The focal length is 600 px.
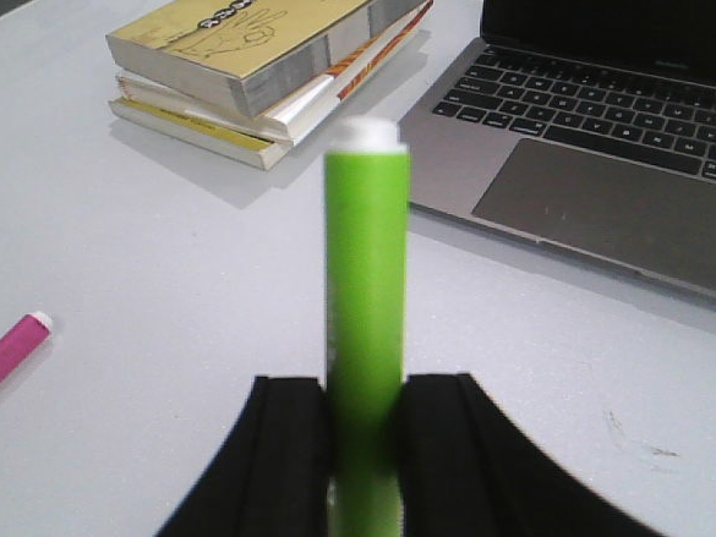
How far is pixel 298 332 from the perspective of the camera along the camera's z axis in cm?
31.5

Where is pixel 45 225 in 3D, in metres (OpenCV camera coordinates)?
(-0.201, -0.028, 0.389)

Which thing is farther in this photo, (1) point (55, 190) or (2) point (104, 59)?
(2) point (104, 59)

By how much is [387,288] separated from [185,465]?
206 millimetres

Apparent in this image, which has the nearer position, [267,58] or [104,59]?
[267,58]

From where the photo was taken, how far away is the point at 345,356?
4.05 inches

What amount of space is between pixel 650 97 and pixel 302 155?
0.799 feet

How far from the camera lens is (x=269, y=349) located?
30.9cm

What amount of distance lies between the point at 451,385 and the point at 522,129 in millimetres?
331

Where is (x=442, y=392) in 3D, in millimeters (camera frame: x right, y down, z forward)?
(15, 22, 108)

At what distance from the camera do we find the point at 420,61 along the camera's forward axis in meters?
0.497

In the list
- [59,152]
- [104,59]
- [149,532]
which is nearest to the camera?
[149,532]

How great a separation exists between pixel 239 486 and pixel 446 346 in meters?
0.226

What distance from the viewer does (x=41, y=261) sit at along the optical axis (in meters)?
0.367

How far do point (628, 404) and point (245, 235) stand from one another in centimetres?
22.8

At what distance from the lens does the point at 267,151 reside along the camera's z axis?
402mm

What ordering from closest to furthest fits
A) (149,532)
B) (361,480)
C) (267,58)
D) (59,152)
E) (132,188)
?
(361,480), (149,532), (267,58), (132,188), (59,152)

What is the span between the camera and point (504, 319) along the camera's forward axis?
310 millimetres

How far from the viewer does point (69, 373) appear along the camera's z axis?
1.008 ft

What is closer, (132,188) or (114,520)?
(114,520)

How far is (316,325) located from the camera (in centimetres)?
31.7

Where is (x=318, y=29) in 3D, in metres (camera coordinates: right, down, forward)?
(-0.026, -0.157, 0.397)

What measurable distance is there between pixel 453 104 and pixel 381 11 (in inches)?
3.48
